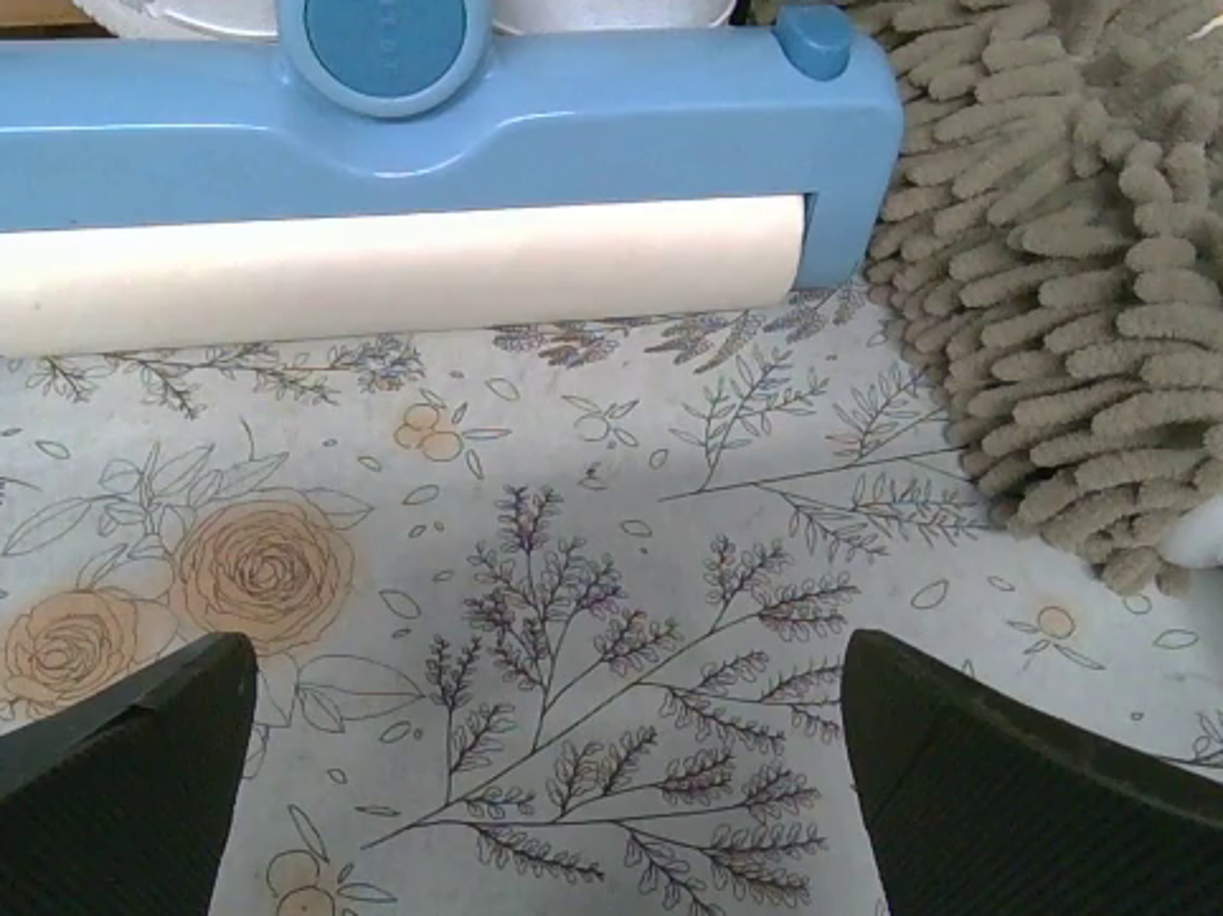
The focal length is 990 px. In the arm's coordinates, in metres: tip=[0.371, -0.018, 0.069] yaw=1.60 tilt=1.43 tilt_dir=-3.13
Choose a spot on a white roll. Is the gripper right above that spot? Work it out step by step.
White roll: at (386, 277)
Going straight down, the gripper lands at: (525, 763)
Gap right in the picture ≈ -0.032 m
Gap up in the picture ≈ 0.098 m
Picture right, in the arm's axes = (cos(yaw), sin(yaw)) = (cos(1.60), sin(1.60)) = (-0.029, 1.000)
Picture up, in the arm's axes = (-sin(yaw), cos(yaw)) = (-1.000, -0.029)
Move = gap right * picture right + gap up * picture up = -0.032 * (-0.029, 1.000) + 0.098 * (-1.000, -0.029) = (-0.097, -0.035) m
Goal = tip + move = (0.371, -0.018) + (-0.097, -0.035) = (0.274, -0.053) m
Length of the move = sqrt((-0.097)^2 + (-0.035)^2) = 0.103 m
Lined up (within 0.02 m)? 0.103 >= 0.02, so no
